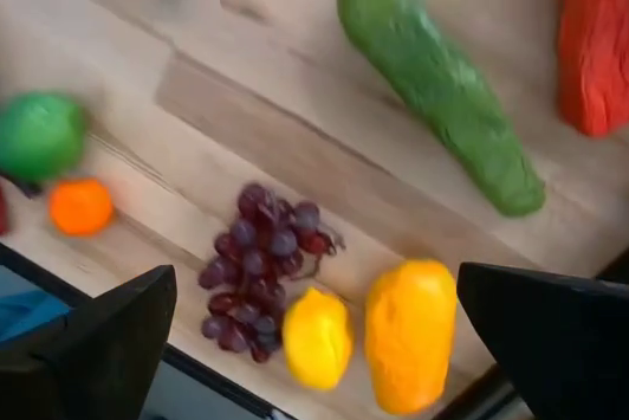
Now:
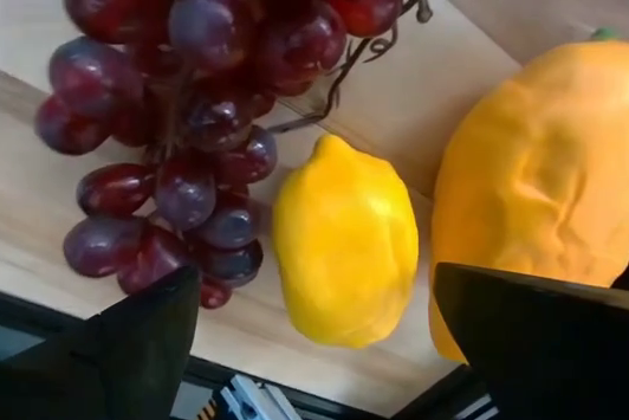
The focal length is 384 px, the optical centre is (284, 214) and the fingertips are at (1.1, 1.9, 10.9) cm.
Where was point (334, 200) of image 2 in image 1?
[306, 316]
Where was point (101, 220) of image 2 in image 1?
[215, 316]
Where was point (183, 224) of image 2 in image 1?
[246, 321]
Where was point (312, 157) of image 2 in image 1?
[301, 296]
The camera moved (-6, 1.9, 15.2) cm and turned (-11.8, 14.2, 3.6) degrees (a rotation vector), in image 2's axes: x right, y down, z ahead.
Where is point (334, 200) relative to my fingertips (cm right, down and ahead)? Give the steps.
In image 1: (306, 316)
Lens distortion: small
Corrected for the turn = (306, 316) rotated by (11.8, -14.2, -3.6) degrees = (214, 237)
Shift in x = 214 − 334 = -120 px
Pixels from centre = 214 − 284 = -70 px
Depth = (focal length × move right − pixels from centre × move ahead) / shift = (384 × (-6) − (-70) × 15.2) / (-120) = (-2304 − (-1064)) / (-120) = -1240 / (-120) = 10.3 cm
Right of the camera = (x − centre x) × depth / focal length = (334 − 284) × 10.3 / 384 = 1.3 cm
Down from the camera = (y − centre y) × depth / focal length = (200 − 214) × 10.3 / 384 = -0.4 cm
From the fingertips = (right, down, depth) − fingertips = (1.3, -0.4, 10.3) − (1.1, 1.9, 10.9) = (0.2, -2.3, -0.6) cm
Between the fingers? no
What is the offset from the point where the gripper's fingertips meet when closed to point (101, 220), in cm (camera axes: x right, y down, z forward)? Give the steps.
In image 1: (215, 316)
Lens distortion: small
Corrected for the turn = (215, 316) rotated by (11.8, -14.2, -3.6) degrees = (119, 246)
Shift in y = 246 − 220 = 26 px
Pixels from centre = 246 − 214 = 32 px
Depth = (focal length × move down − pixels from centre × move ahead) / shift = (384 × 1.9 − 32 × 15.2) / 26 = (729.6 − 486.4) / 26 = 243.2 / 26 = 9.4 cm
Right of the camera = (x − centre x) × depth / focal length = (101 − 284) × 9.4 / 384 = -4.5 cm
Down from the camera = (y − centre y) × depth / focal length = (220 − 214) × 9.4 / 384 = 0.1 cm
From the fingertips = (right, down, depth) − fingertips = (-4.5, 0.1, 9.4) − (1.1, 1.9, 10.9) = (-5.6, -1.8, -1.5) cm
Between the fingers? no
